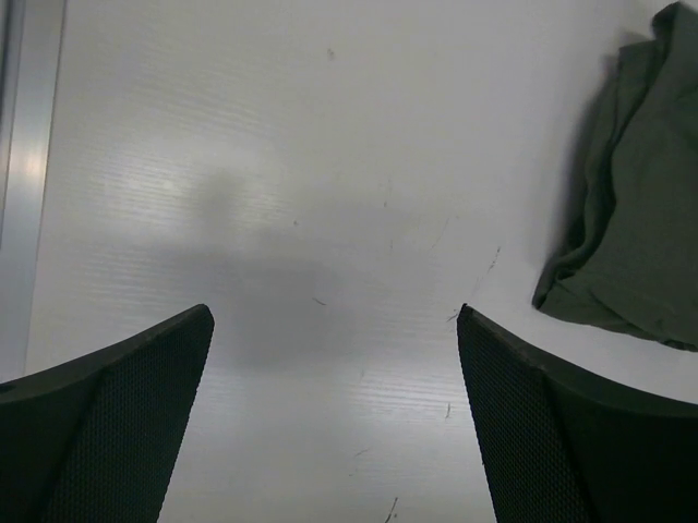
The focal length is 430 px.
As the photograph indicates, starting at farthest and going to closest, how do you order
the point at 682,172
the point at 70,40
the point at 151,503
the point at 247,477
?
the point at 682,172
the point at 247,477
the point at 70,40
the point at 151,503

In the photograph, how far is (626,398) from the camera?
0.236 ft

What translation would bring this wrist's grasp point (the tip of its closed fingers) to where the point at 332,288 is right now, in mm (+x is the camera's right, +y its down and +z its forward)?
(-5, 2, 158)

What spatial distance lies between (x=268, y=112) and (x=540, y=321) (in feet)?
0.913

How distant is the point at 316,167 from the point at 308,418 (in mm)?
182

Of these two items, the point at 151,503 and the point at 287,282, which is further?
the point at 287,282

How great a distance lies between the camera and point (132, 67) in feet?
0.844

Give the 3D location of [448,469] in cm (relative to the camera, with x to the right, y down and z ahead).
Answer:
(8.5, 17.5, 35.7)

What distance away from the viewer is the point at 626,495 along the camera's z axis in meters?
0.061

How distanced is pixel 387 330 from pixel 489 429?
212 mm

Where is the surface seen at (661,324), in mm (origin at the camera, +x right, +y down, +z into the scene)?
(267, 54, 358)

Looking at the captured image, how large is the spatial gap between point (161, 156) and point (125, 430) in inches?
8.40

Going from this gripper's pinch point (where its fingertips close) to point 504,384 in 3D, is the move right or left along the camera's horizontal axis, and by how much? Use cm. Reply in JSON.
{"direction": "right", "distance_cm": 4.4}

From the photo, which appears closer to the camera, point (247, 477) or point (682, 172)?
point (247, 477)

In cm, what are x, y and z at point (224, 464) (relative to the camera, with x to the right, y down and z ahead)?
(-8.8, 14.4, 30.0)

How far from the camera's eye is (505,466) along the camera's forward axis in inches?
3.95

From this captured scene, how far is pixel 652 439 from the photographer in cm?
5.2

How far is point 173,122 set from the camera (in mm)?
267

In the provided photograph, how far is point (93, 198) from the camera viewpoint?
25.8 centimetres

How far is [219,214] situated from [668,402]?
257 millimetres

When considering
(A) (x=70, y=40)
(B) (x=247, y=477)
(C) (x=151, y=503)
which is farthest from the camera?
(B) (x=247, y=477)

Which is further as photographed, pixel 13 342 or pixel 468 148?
pixel 468 148

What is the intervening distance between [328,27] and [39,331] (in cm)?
26.8

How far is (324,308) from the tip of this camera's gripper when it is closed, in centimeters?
15.9

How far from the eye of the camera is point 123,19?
0.254m

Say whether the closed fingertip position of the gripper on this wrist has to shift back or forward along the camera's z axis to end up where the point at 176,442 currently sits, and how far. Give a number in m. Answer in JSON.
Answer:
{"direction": "back", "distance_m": 0.029}

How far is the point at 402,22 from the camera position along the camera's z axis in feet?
0.994
